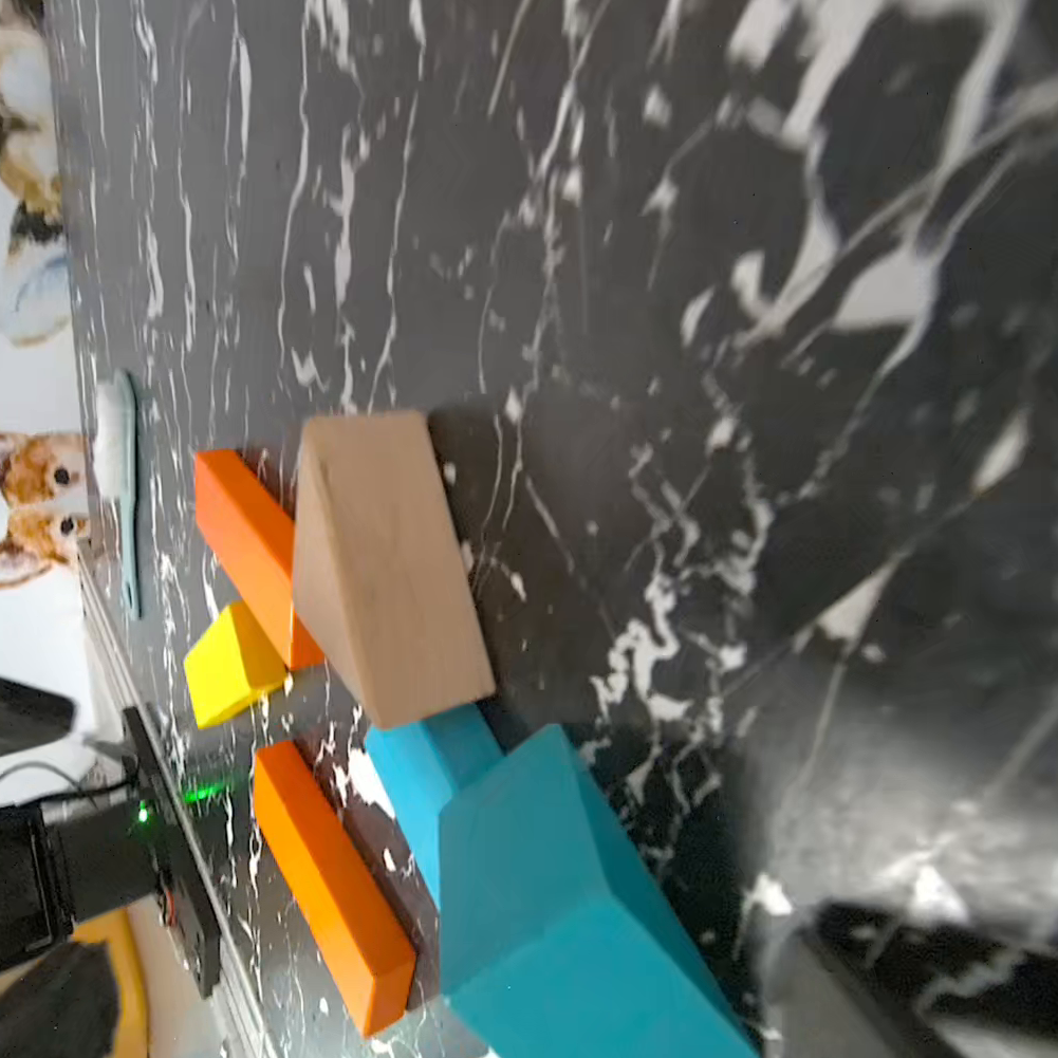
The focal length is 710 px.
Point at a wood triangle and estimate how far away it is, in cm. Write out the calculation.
Location: (397, 575)
Edge pixels: (334, 417), (417, 721)
Size in the image = √((417 - 334)² + (721 - 417)²) = 315 px
Real size ≈ 5.7 cm
Distance = focal length × real size / size in the image = 710 × 5.7 / 315 = 12.8 cm
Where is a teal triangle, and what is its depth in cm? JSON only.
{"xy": [582, 916], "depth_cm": 9.5}
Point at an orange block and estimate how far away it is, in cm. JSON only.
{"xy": [327, 895], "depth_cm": 20.8}
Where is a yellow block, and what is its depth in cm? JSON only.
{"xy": [229, 662], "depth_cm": 25.4}
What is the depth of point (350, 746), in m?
0.214
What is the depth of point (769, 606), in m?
0.093
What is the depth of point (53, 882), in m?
0.427
